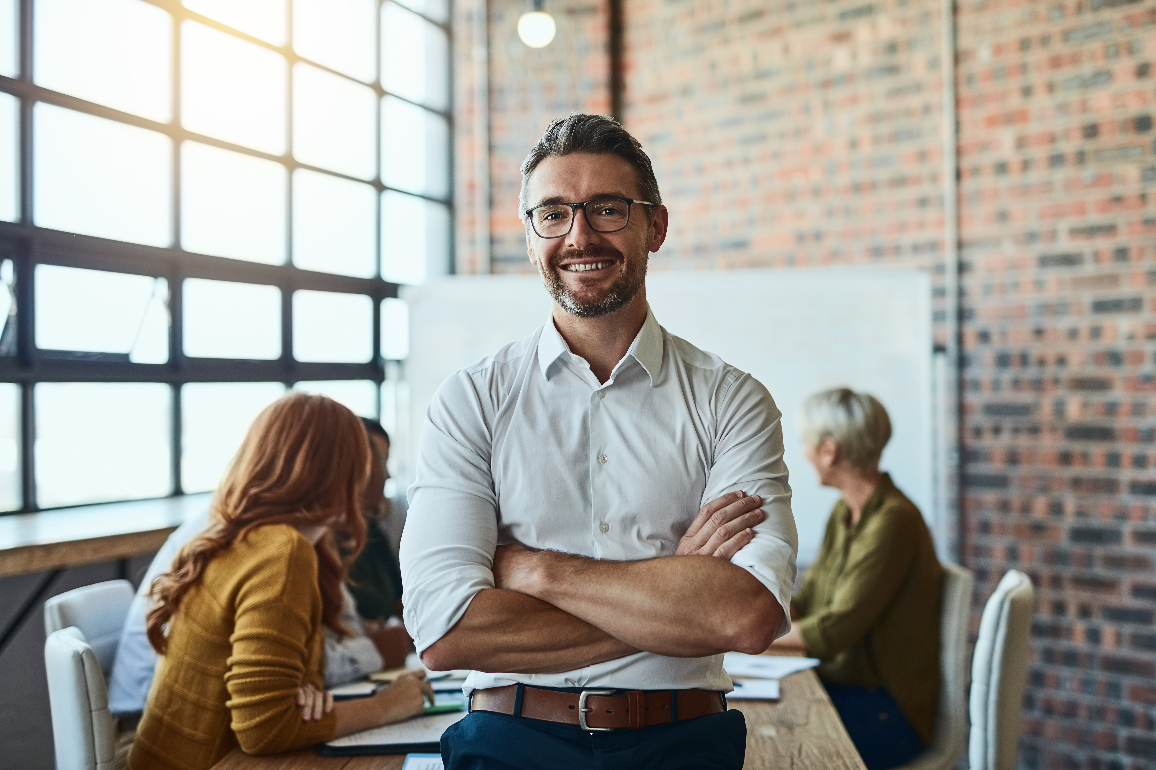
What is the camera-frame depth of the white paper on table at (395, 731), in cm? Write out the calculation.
Edges: (324, 744), (466, 711)
Actual size across the line of sight ≈ 28.9 cm
Size in pixels = √((466 − 324)² + (744 − 711)²) = 146 px
Focal length ≈ 900 px
Distance = focal length × actual size / size in pixels = 900 × 28.9 / 146 = 178.2 cm
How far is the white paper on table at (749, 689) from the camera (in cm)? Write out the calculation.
Edges: (726, 693), (779, 693)
Actual size across the line of sight ≈ 12.0 cm
Size in pixels = 779 − 726 = 53 px
Distance = focal length × actual size / size in pixels = 900 × 12.0 / 53 = 203.8 cm
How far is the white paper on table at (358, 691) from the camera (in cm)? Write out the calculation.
Edges: (330, 693), (381, 686)
Actual size across the line of sight ≈ 12.0 cm
Size in pixels = √((381 − 330)² + (693 − 686)²) = 51 px
Distance = focal length × actual size / size in pixels = 900 × 12.0 / 51 = 211.8 cm
